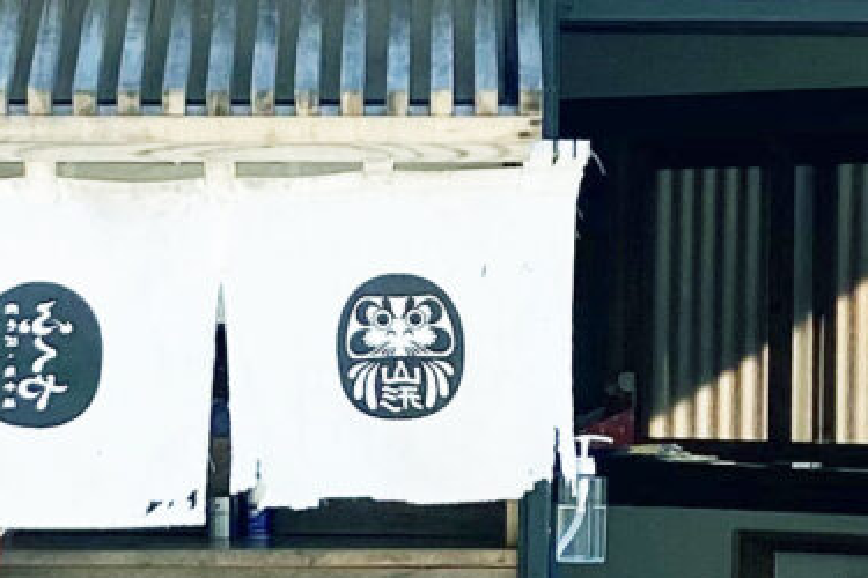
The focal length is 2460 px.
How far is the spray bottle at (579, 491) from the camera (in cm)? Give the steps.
Opposite edges: (584, 433), (579, 564)
Real size ≈ 39.6 cm
Size in the image = √((584 - 579)² + (564 - 433)²) = 131 px
Distance from the camera = focal length · real size / size in the image = 2460 · 39.6 / 131 = 743.6 cm
